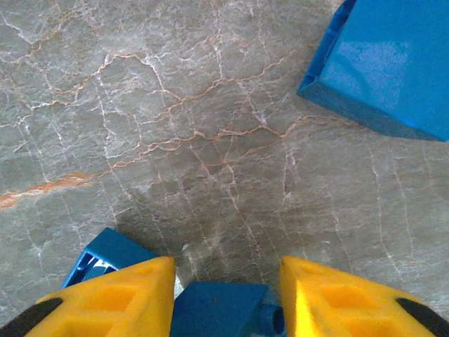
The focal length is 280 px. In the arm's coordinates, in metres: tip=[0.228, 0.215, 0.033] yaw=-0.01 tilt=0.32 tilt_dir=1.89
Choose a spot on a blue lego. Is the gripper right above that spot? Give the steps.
Blue lego: at (224, 309)
Going straight down, the gripper lands at: (233, 244)
Error right in the image ~ -0.001 m
Error up in the image ~ -0.013 m
Image right, in the arm's axes = (cos(yaw), sin(yaw)) = (cos(-0.01), sin(-0.01)) = (1.000, -0.010)
Image up, in the arm's axes = (-sin(yaw), cos(yaw)) = (0.010, 1.000)
Move = error right * image right + error up * image up = -0.001 * (1.000, -0.010) + (-0.013) * (0.010, 1.000) = (-0.001, -0.013) m
New position = tip + move = (0.228, 0.215) + (-0.001, -0.013) = (0.227, 0.202) m
Distance to move = sqrt((-0.001)**2 + (-0.013)**2) = 0.013 m
Lined up (within 0.02 m)? 0.013 < 0.02, so yes
